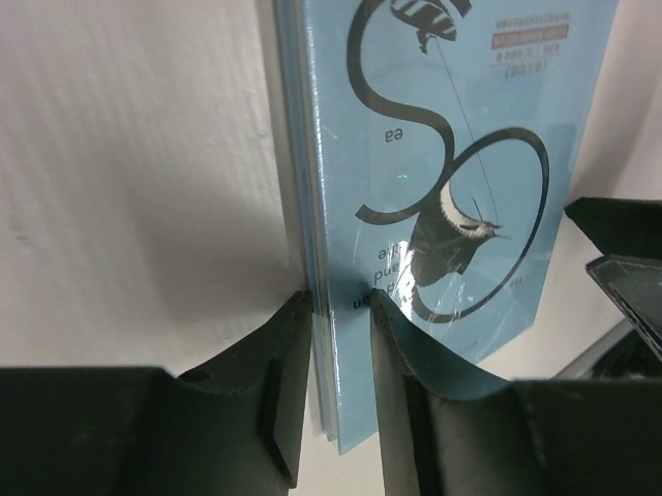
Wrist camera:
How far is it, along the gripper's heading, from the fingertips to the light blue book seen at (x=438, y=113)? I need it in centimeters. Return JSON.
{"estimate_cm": 4.3}
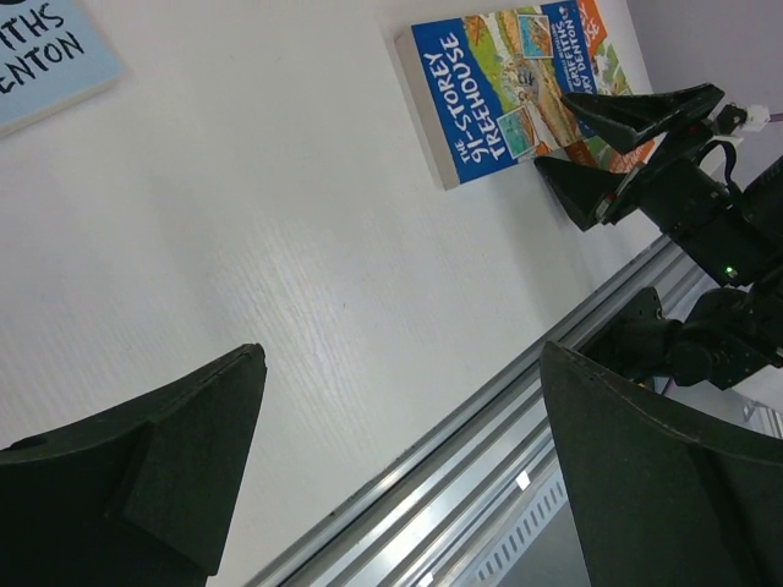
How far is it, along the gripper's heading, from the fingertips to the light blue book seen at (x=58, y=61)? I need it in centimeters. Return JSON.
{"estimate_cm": 16.1}
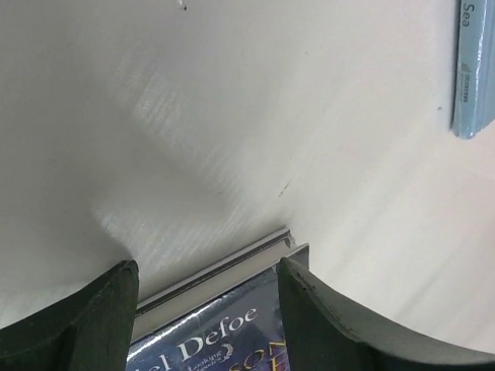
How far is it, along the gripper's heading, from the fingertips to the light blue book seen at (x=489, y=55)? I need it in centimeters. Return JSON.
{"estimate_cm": 9.4}
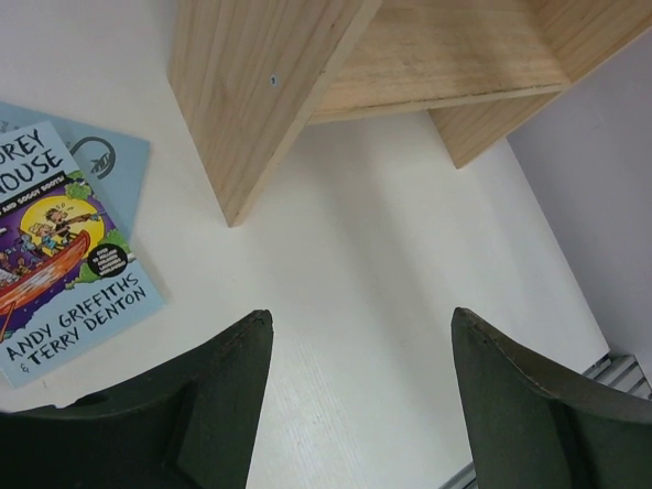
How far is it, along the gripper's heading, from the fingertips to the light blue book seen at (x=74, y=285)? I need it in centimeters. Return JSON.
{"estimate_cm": 14.1}
